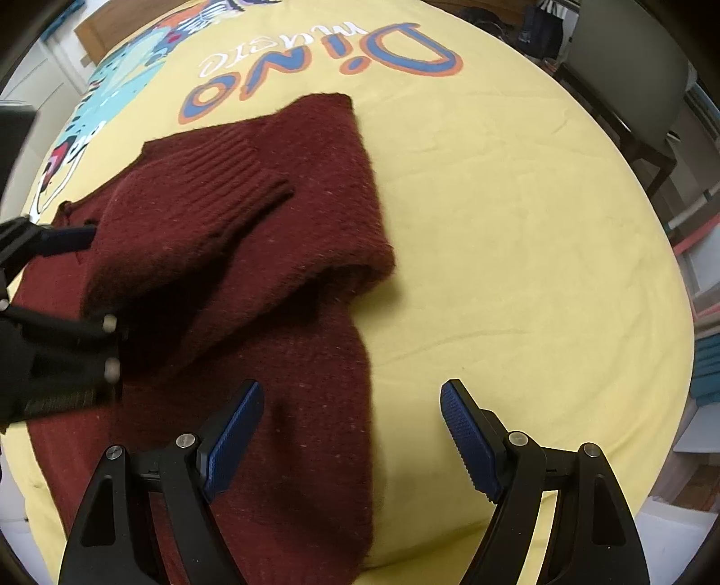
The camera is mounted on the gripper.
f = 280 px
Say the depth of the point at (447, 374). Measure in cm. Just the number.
14.7
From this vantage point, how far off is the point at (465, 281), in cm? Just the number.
15.8
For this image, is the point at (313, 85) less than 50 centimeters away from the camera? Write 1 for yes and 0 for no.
1
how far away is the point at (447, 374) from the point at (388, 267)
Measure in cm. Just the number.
6.9
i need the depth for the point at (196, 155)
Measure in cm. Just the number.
16.0
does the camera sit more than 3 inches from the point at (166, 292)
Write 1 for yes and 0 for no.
1
